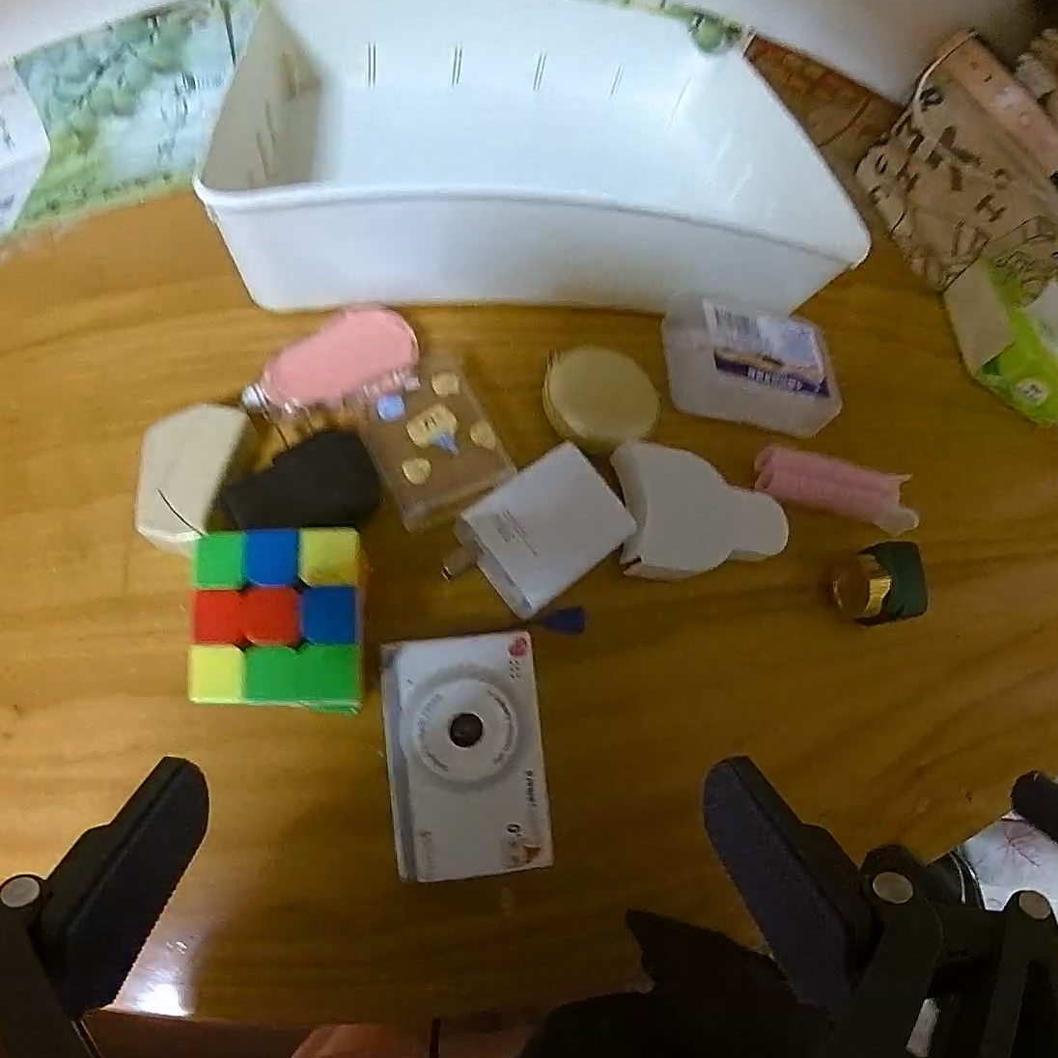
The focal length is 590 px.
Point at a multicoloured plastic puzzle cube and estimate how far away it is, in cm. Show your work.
Pixel: (273, 603)
Endpoints: (274, 704), (277, 530)
Size in the image = sqrt((277 - 274)^2 + (704 - 530)^2) = 174 px
Actual size ≈ 7.1 cm
Distance = focal length * actual size / size in the image = 590 * 7.1 / 174 = 24.1 cm
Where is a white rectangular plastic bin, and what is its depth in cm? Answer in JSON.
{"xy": [460, 141], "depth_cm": 35.3}
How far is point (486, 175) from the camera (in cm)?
34.9
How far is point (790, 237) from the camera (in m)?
0.222
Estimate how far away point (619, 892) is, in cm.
27.4
